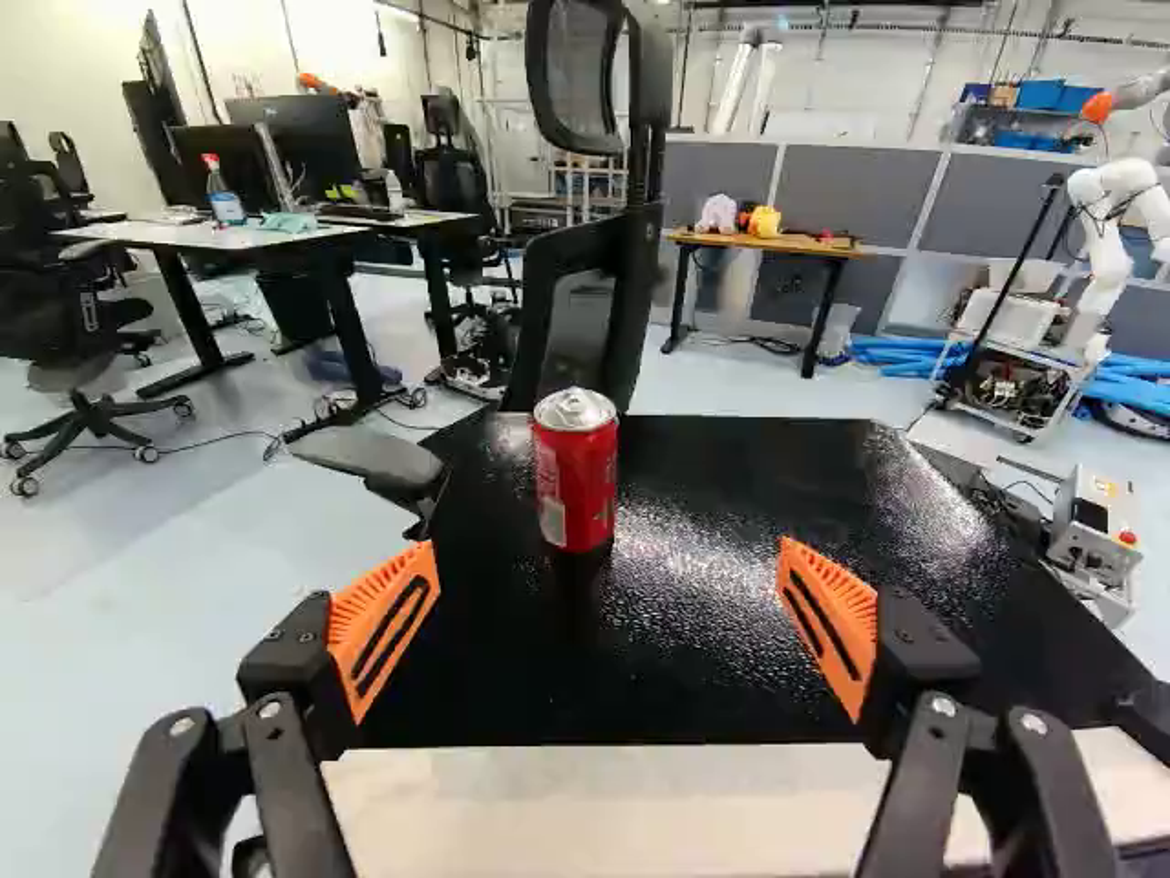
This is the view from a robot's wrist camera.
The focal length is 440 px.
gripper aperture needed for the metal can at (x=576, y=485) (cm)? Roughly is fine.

roughly 5 cm

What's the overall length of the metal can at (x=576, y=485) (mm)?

roughly 115 mm

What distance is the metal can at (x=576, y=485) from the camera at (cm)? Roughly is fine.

roughly 28 cm

